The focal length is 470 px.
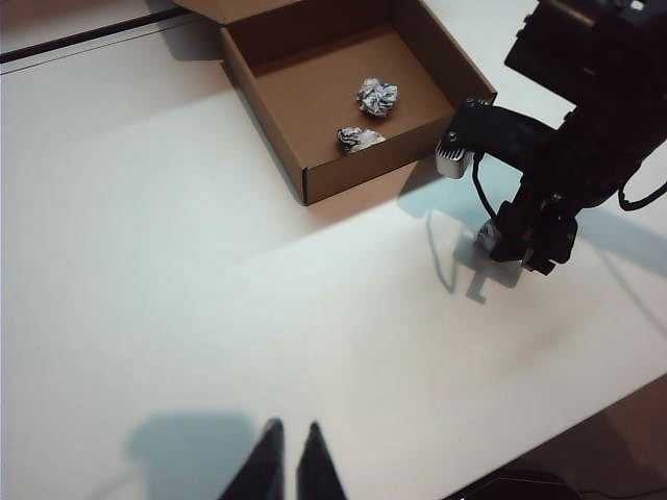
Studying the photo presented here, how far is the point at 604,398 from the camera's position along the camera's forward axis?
402 mm

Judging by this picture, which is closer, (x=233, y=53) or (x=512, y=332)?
(x=512, y=332)

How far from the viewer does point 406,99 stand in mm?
520

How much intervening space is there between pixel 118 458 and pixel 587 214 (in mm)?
474

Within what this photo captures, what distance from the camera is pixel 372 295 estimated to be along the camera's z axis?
16.88 inches

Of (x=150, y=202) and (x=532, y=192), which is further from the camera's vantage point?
(x=150, y=202)

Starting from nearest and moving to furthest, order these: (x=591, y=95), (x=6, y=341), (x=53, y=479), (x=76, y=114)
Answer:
(x=591, y=95)
(x=53, y=479)
(x=6, y=341)
(x=76, y=114)

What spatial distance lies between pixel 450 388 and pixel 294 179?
9.26 inches

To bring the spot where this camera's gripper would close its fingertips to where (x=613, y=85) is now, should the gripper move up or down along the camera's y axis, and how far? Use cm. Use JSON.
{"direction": "up", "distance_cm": 13.4}

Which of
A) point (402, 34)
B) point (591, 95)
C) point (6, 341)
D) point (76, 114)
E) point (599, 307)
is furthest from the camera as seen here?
point (402, 34)

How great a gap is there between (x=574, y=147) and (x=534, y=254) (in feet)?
0.267

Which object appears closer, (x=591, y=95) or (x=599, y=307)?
(x=591, y=95)

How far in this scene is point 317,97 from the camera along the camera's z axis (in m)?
0.515

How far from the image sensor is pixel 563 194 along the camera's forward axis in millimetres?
341

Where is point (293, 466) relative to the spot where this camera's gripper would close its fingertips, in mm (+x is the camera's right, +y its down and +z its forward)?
(-29, 129, 274)

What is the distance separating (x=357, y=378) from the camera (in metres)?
0.398

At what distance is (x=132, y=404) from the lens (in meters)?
0.381

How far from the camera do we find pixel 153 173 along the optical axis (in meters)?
0.467

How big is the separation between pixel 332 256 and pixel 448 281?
11.0 centimetres

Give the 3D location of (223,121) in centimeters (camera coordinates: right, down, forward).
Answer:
(-12.4, -13.6, 49.7)

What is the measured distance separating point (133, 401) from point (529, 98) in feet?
1.641

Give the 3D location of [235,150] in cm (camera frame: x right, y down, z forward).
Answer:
(-11.0, -10.3, 48.3)

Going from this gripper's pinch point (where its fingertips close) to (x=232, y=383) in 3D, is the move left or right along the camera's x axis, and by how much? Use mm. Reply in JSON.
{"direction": "left", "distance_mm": 81}

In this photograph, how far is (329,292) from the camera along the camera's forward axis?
42.8 cm

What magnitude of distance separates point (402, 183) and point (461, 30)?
0.230m

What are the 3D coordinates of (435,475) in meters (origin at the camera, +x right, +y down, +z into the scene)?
(0.072, 0.175, 0.371)

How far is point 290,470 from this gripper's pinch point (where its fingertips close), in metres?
0.304
